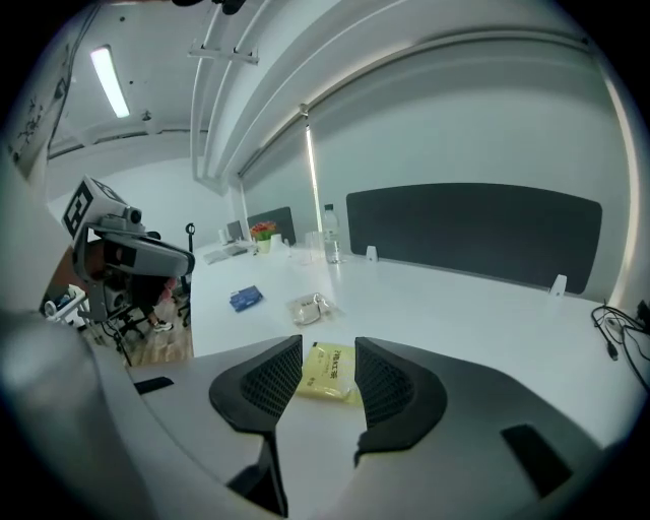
Q1. How far is pixel [263, 176] from where the picture was taken (m)? Tell me briefly.
A1. Depth: 1.58m.

Q2. how far away is pixel [296, 302] from the camera in this shot
(Unit: m) Answer in a sentence.
A2. Its depth is about 0.34m.

Q3. How far off is pixel [300, 210] from whoever took this picture (m)? Tell me briefly.
A3. About 1.27m from the camera.

Q4. For this image, determine the depth of pixel [217, 144]. (Unit: m) Tell me briefly.
A4. Approximately 1.50m.

Q5. depth of pixel [307, 224]
(Unit: m) Answer in a sentence.
A5. Pixel [307, 224] sits about 1.26m away.

Q6. Pixel [435, 294] or pixel [339, 277], farther from camera? Answer in a sentence.
A6. Pixel [339, 277] lies farther out.

Q7. Pixel [263, 176] to pixel [217, 144], how far (m)? Answer in a sentence.
A7. The distance is about 0.91m.

Q8. distance from pixel [435, 294] to pixel [296, 302] (m)? Tell me briefly.
A8. Around 0.32m.

